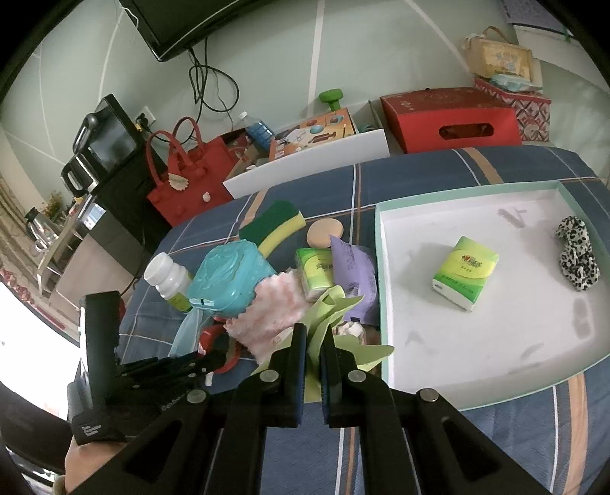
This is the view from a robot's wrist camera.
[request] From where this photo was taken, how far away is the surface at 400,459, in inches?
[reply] Roughly 1.6 in from the viewpoint.
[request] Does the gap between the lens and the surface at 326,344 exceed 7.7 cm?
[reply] Yep.
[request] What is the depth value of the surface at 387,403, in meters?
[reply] 0.062 m, roughly.
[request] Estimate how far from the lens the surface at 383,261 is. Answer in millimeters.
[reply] Close to 226 mm.
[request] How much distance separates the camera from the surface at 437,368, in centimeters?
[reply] Its depth is about 16.6 cm.
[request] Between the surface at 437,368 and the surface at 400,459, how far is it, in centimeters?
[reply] ~15.8 cm
